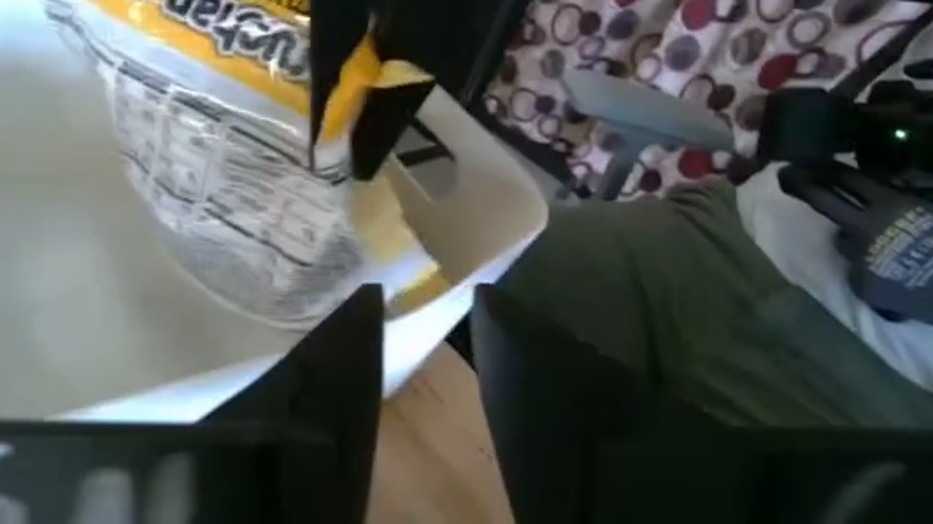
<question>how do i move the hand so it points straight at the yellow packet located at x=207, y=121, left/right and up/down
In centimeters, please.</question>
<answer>Left by 5.7 cm; up by 2.7 cm</answer>
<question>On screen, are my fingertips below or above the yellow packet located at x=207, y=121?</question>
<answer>Below</answer>
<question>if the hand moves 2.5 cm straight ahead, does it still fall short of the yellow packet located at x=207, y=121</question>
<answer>Yes</answer>
